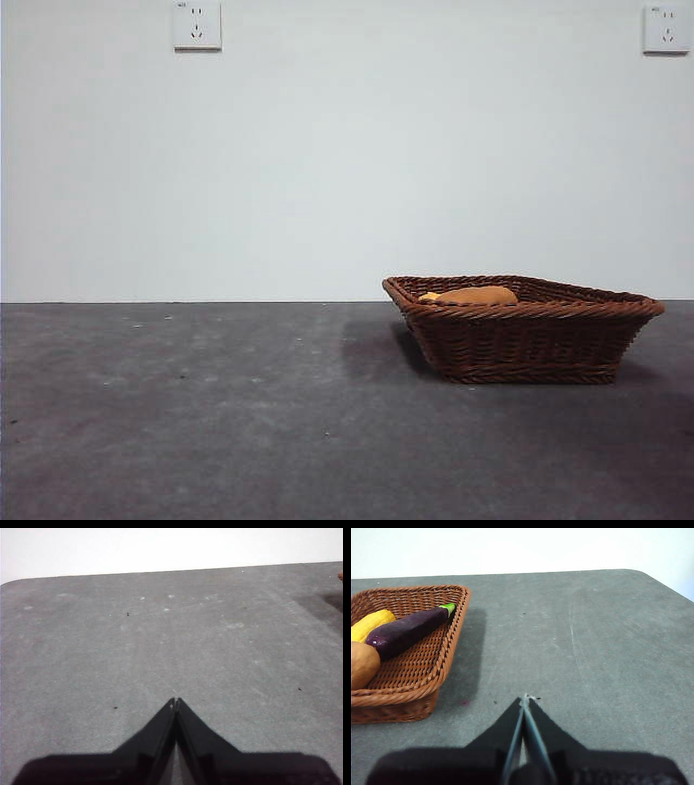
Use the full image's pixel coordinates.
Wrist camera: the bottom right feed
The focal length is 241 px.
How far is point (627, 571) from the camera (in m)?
0.722
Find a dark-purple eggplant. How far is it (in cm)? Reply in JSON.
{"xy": [407, 632], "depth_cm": 33.7}
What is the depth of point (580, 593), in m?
0.578
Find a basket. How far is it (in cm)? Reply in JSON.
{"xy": [432, 673], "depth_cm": 23.4}
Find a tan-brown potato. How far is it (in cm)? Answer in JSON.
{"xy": [362, 664], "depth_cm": 26.0}
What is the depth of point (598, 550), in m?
0.700
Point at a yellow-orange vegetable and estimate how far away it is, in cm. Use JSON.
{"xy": [369, 624], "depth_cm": 34.4}
